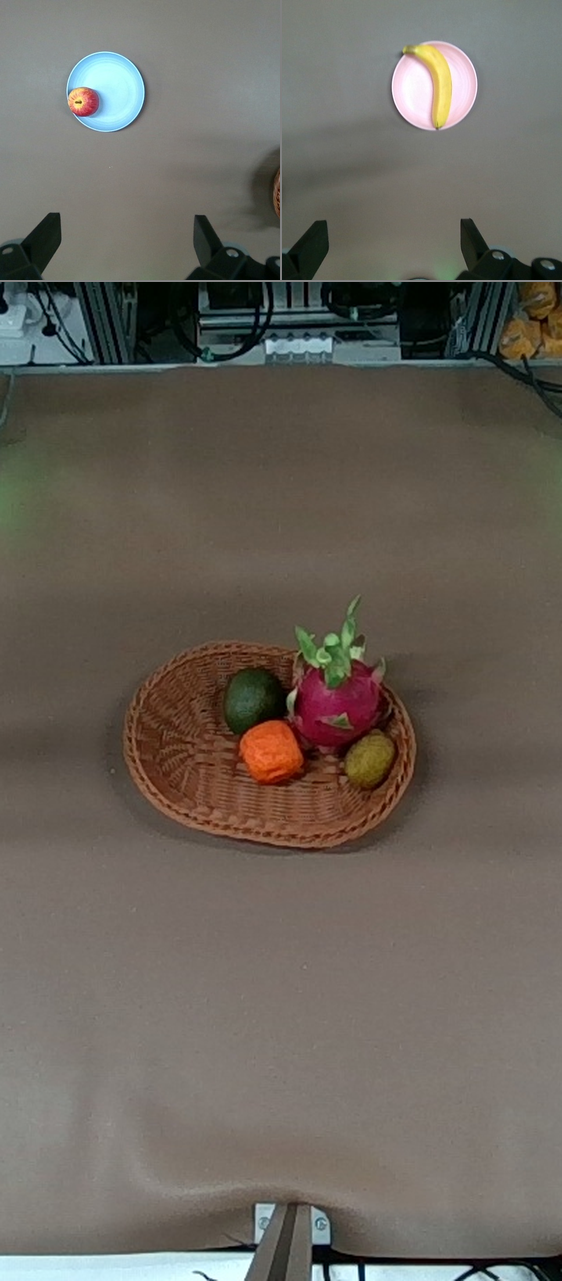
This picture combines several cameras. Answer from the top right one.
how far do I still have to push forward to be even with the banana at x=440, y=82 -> That'd be 349 mm.
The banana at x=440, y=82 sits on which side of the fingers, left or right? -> It's right for the banana at x=440, y=82.
